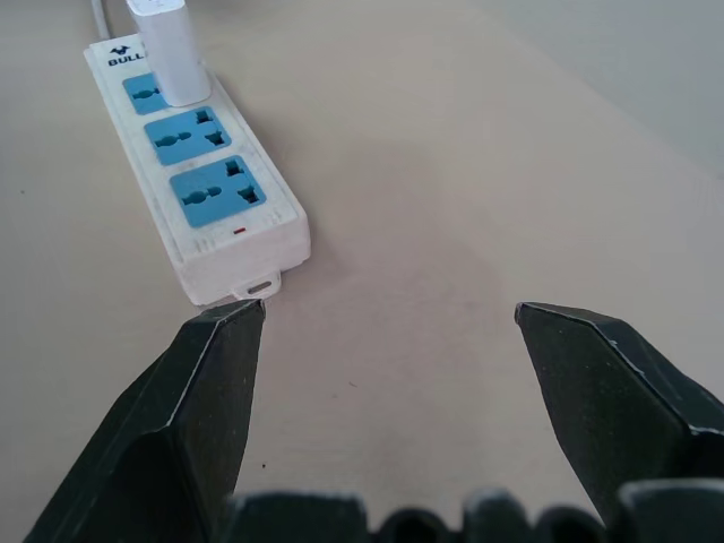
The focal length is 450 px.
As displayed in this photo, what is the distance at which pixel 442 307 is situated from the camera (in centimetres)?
19.8

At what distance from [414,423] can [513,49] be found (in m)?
0.292

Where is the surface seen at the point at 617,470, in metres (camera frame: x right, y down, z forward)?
(0.040, 0.031, 0.068)

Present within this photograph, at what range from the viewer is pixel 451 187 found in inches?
9.52

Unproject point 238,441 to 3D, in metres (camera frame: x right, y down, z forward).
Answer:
(-0.021, 0.030, 0.079)

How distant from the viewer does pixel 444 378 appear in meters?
0.176

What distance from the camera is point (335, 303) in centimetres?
19.6

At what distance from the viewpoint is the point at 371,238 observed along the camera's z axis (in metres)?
0.219

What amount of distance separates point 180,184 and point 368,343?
0.342 feet

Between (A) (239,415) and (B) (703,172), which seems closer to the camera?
(A) (239,415)

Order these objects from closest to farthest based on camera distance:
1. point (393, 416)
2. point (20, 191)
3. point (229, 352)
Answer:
point (229, 352)
point (393, 416)
point (20, 191)

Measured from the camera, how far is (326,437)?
0.160m

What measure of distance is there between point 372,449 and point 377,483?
0.45 inches

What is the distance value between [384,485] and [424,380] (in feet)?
0.141

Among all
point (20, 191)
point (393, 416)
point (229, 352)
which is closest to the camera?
point (229, 352)

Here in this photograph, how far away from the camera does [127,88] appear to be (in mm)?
226

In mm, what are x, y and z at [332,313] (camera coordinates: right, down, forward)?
(-10, 19, 193)

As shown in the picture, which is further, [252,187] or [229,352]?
[252,187]

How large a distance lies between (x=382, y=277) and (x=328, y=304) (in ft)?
0.094

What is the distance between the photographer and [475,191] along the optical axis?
0.791ft

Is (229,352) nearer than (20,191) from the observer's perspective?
Yes

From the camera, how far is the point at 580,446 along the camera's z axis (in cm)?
7.7

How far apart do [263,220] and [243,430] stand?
0.113 metres
